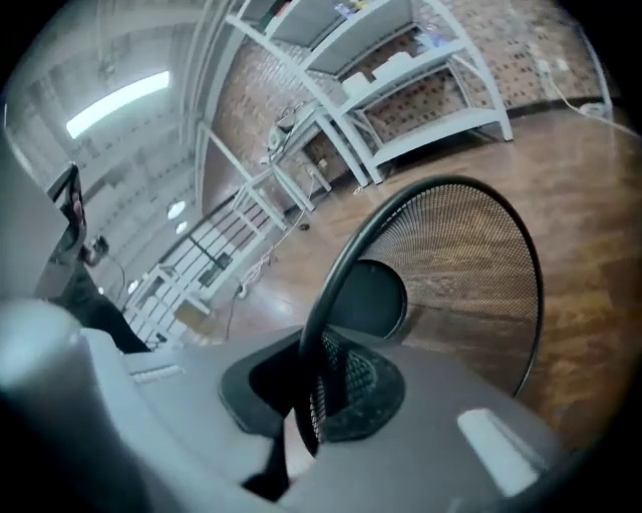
Measured from the camera, the closer of the spot at <424, 174> and the spot at <454, 311> is the spot at <454, 311>.
Measured in 3D, the distance from the spot at <305, 151> to the spot at <403, 143> is 50 in.
A string stretched from the spot at <454, 311> to the spot at <287, 204> would measure 102 in.
In terms of distance to the camera, between the spot at <305, 151> and the spot at <451, 319> the larger belongs to the spot at <305, 151>.
The range from the camera to the spot at <287, 204> is 99 in.
